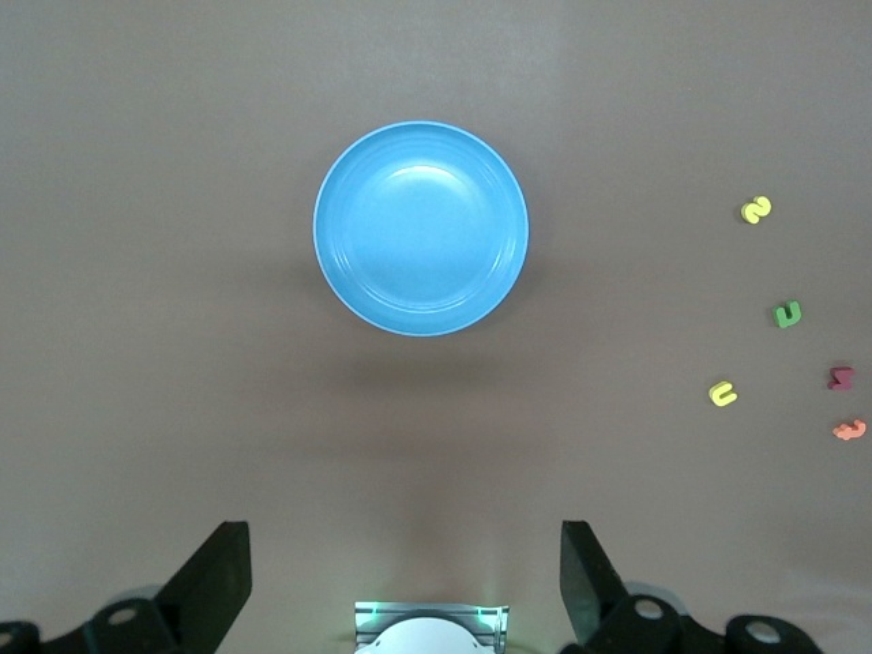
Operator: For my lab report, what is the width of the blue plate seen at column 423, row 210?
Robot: 19.7cm.
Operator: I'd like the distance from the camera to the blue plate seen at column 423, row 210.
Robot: 49.6cm.
